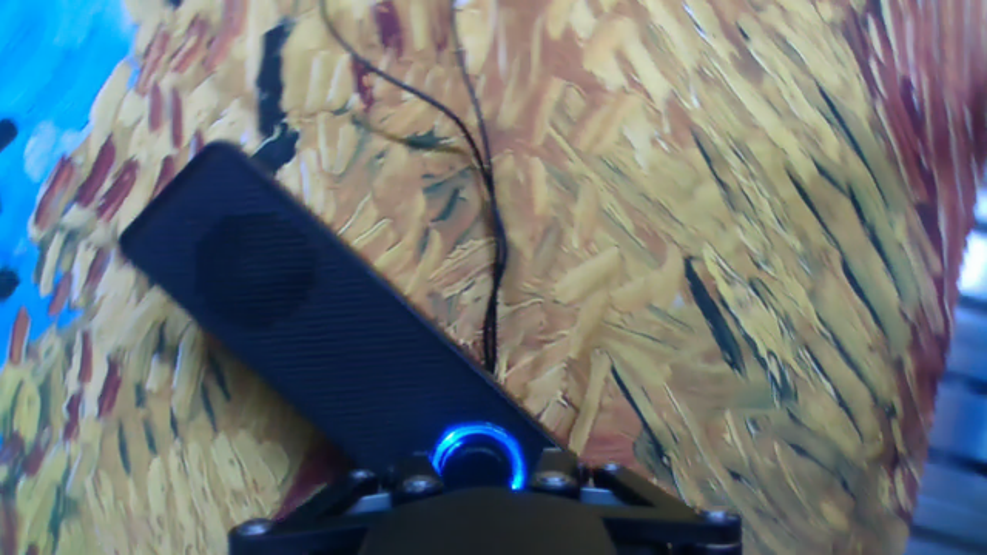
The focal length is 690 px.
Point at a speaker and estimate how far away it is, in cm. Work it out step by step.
Position in the image: (272, 284)
Edges: (167, 188), (462, 455)
Apparent size = sqrt((462 - 167)**2 + (455 - 188)**2) = 398 px
Actual size ~ 14.7 cm
Distance from the camera = focal length * actual size / apparent size = 690 * 14.7 / 398 = 25.5 cm
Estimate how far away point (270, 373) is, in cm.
26.0
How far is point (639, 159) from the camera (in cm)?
34.0
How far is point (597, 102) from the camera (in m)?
0.338
